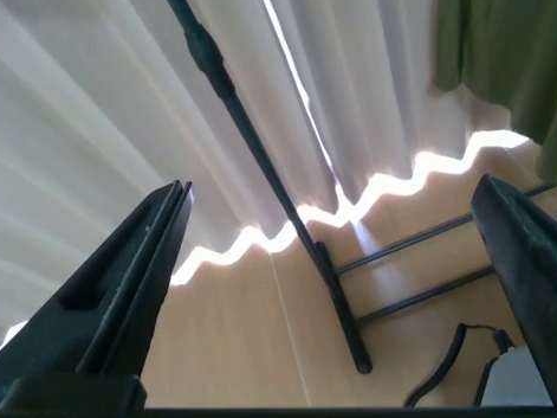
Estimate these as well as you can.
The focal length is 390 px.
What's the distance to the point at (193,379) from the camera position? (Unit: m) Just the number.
1.079
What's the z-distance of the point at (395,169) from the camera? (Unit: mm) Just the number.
1039
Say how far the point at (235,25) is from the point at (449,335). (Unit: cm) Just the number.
84.5
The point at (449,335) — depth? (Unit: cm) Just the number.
92.1
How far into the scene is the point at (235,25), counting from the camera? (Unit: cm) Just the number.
68.2
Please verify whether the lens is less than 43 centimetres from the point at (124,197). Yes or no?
no
